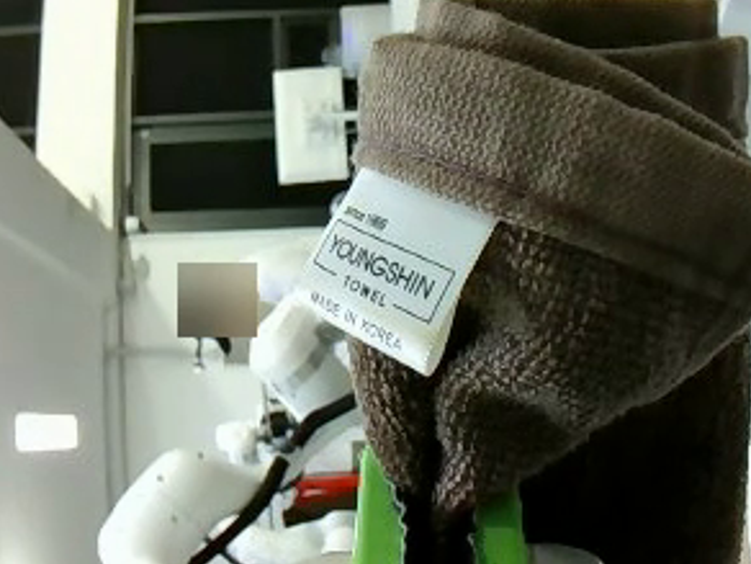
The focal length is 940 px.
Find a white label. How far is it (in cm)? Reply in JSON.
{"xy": [384, 276], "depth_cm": 11.6}
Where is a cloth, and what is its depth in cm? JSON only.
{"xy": [577, 114], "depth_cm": 10.6}
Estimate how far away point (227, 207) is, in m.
5.273
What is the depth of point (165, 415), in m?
5.175
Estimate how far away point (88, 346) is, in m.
5.286
